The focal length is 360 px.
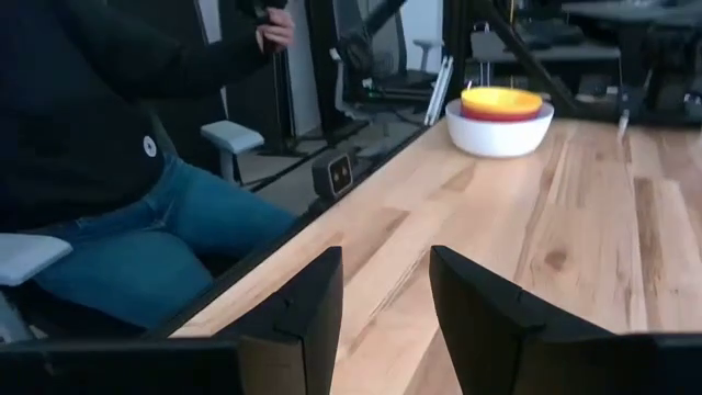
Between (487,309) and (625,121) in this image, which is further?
(625,121)

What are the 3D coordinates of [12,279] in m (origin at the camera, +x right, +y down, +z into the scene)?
(-0.533, 0.123, 0.544)

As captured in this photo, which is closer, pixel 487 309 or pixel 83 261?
pixel 487 309

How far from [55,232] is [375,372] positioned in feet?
2.46

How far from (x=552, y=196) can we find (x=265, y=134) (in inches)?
110.16

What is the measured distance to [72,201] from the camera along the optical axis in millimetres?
696

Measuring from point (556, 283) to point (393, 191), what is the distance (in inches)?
8.90

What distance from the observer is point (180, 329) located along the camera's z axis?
0.30 meters

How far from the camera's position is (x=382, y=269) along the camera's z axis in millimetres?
345

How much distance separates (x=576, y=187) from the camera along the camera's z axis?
1.457 ft

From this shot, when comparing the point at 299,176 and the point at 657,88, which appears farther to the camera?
the point at 299,176

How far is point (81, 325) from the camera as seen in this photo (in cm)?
68.6

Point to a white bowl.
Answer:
[499, 130]

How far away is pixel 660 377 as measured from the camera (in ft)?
0.12

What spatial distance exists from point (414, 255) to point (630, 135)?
47.4cm

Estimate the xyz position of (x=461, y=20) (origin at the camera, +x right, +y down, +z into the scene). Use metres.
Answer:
(0.199, -0.346, 0.683)

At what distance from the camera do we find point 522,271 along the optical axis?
325mm

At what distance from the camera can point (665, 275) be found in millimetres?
305

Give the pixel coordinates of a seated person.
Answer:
[110,131]
